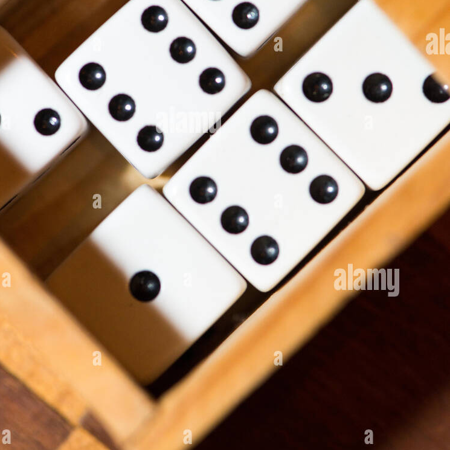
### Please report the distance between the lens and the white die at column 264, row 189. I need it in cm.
9.4 cm

